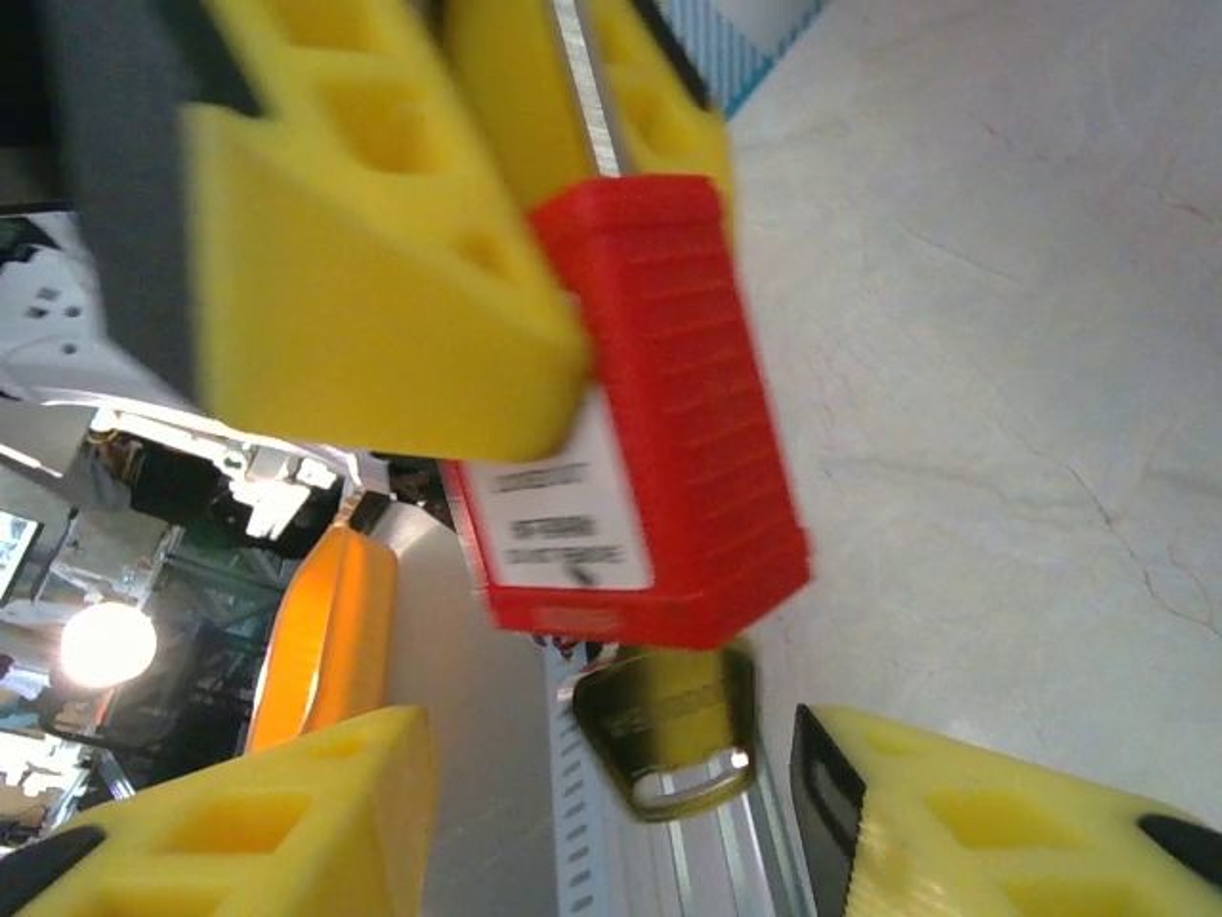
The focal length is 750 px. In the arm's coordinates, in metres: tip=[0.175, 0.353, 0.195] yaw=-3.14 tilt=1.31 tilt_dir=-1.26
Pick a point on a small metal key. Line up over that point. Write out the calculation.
Small metal key: pixel (663, 736)
Spot straight below the gripper: (614, 744)
Gap right in the image ≈ 0.006 m
Gap up in the image ≈ 0.000 m
Image right, in the arm's axes = (cos(yaw), sin(yaw)) = (cos(-3.14), sin(-3.14)) = (-1.000, -0.002)
Image up, in the arm's axes = (-sin(yaw), cos(yaw)) = (0.002, -1.000)
Move = gap right × image right + gap up × image up = 0.006 × (-1.000, -0.002) + 0.000 × (0.002, -1.000) = (-0.006, 0.000) m
Target = tip + move = (0.175, 0.353) + (-0.006, 0.000) = (0.169, 0.353) m
Distance to move = √((-0.006)² + 0.000²) = 0.006 m
Lined up to begin with (within 0.02 m)? 0.006 < 0.02, so yes
